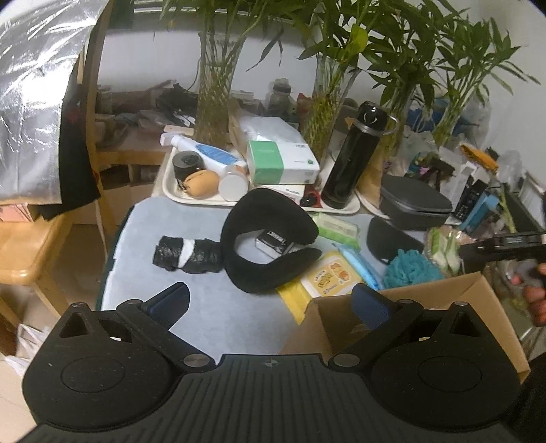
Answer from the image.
In this image, the depth of pixel [147, 297] is roughly 311 mm.
In camera coordinates, pixel [487, 209] has a depth of 540 mm.
Seen from the camera, pixel [343, 177] lies at a depth of 507 mm.
Weighing pixel [358, 213] against pixel [322, 329] for camera distance, the nearer is pixel [322, 329].
